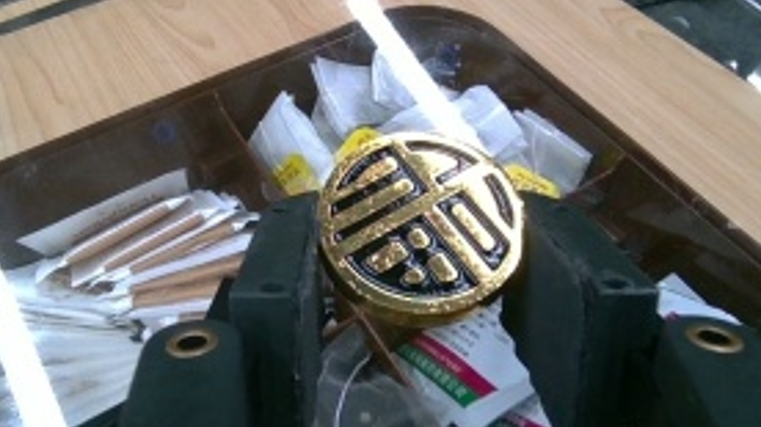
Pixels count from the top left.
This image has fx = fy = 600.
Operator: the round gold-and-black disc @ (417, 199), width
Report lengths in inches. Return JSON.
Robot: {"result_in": 1.2}
